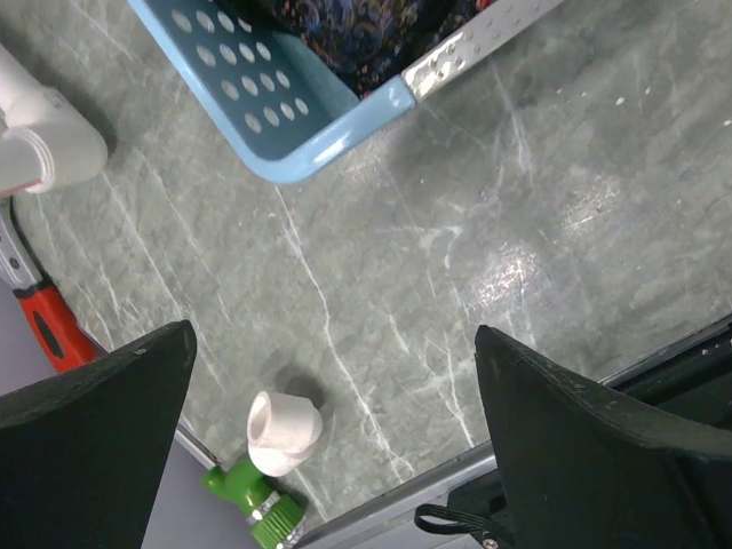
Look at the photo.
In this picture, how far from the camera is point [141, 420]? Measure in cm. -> ~11.2 cm
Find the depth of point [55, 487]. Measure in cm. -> ~8.0 cm
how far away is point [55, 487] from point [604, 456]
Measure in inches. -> ~3.5 in
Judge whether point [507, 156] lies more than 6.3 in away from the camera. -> yep
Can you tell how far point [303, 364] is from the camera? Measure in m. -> ~0.325 m
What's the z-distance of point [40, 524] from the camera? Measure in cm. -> ~7.6 cm
